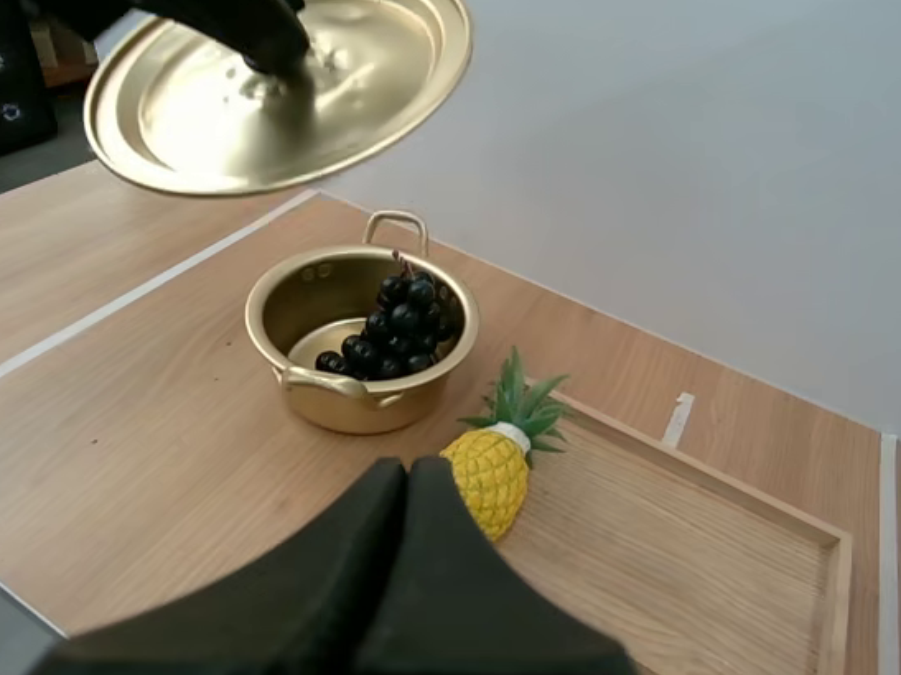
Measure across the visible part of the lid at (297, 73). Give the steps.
Physical span ≈ 16.9 cm
Edge pixels: (98, 155), (464, 5)
Span in pixels = √((464 - 98)² + (155 - 5)²) = 396 px
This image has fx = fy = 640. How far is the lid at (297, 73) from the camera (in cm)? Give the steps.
Distance = focal length × physical span / span in pixels = 640 × 16.9 / 396 = 27.3 cm
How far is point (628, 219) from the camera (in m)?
0.555
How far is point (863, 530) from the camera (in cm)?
46.0
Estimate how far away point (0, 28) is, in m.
1.951
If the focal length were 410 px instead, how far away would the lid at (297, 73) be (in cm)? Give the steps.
Distance = focal length × physical span / span in pixels = 410 × 16.9 / 396 = 17.5 cm
